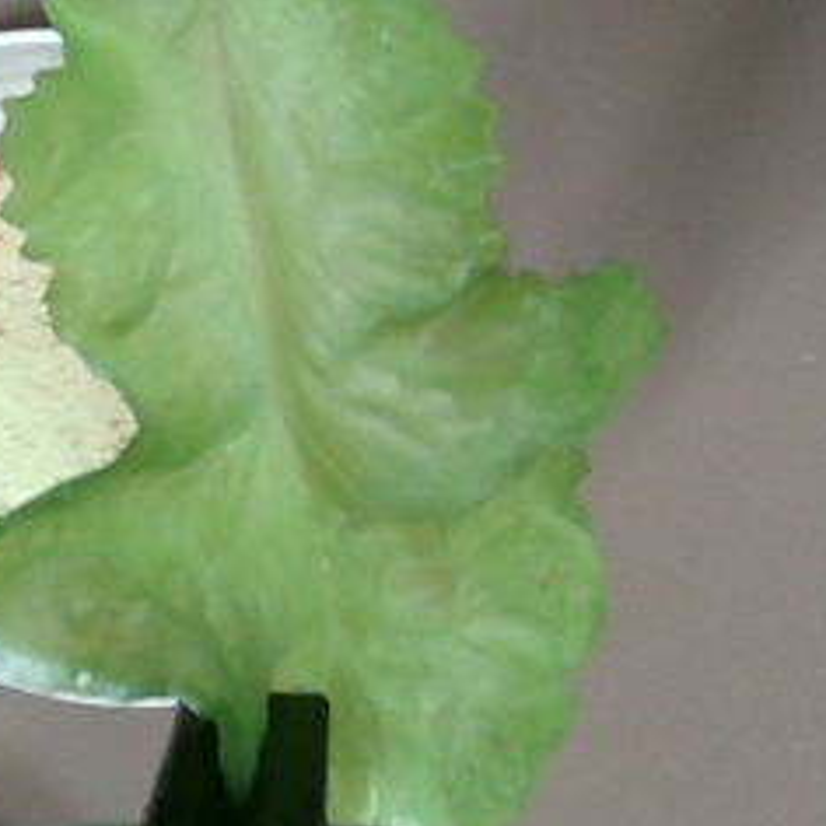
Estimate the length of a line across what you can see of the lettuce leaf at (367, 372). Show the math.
Real size ≈ 6.4 cm
Edges: (47, 310), (607, 419)
Size in pixels = √((607 − 47)² + (419 − 310)²) = 571 px
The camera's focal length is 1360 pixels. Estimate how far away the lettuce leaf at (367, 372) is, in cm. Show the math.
Depth = focal length × real size ÷ size in pixels = 1360 × 6.4 ÷ 571 = 15.2 cm
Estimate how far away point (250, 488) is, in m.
0.148
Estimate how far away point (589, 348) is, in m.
0.147
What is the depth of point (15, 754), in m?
0.442
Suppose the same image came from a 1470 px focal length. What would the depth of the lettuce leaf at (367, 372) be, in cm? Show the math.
Depth = focal length × real size ÷ size in pixels = 1470 × 6.4 ÷ 571 = 16.5 cm
